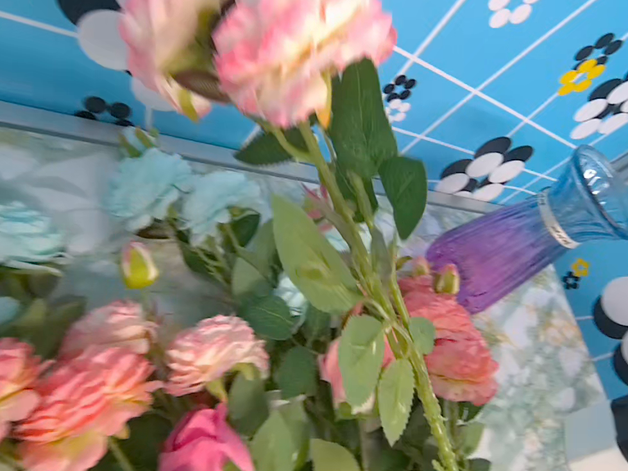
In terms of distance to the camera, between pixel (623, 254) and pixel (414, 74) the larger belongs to pixel (623, 254).
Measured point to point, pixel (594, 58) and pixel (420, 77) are 7.7 inches apart.
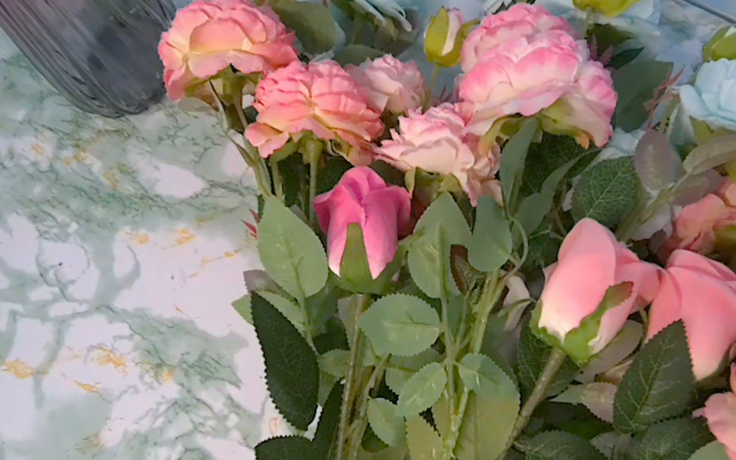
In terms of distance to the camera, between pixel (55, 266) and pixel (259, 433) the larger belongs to pixel (55, 266).
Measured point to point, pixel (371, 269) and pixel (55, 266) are 10.3 inches apart.
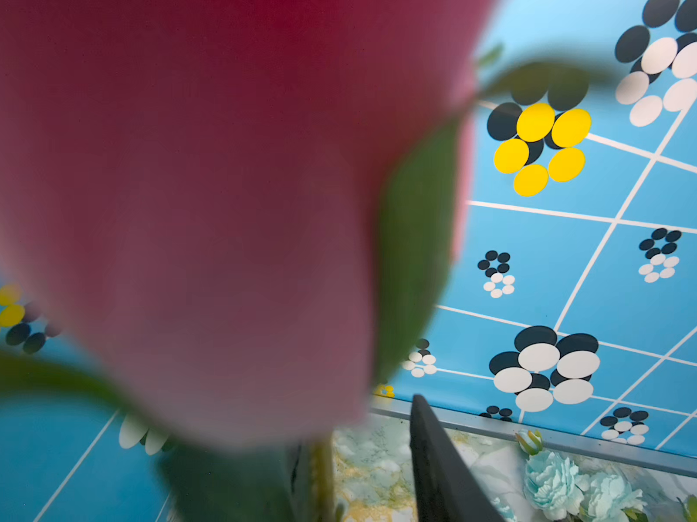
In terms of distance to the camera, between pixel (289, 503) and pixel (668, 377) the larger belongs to pixel (668, 377).
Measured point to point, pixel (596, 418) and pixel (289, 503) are 24.1 inches apart.
